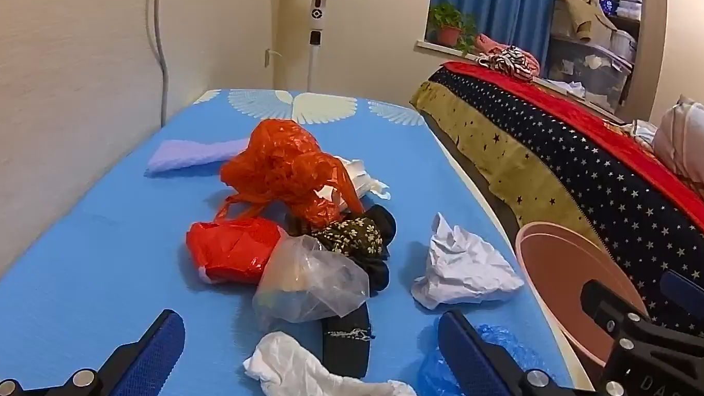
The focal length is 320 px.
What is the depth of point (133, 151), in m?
0.382
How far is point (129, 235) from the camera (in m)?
0.254
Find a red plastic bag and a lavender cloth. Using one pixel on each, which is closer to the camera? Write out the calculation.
Red plastic bag: at (281, 163), depth ≈ 26.1 cm
Lavender cloth: at (176, 154), depth ≈ 35.9 cm
Comparison: 26.1 < 35.9
Closer: red plastic bag
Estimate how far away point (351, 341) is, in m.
0.170
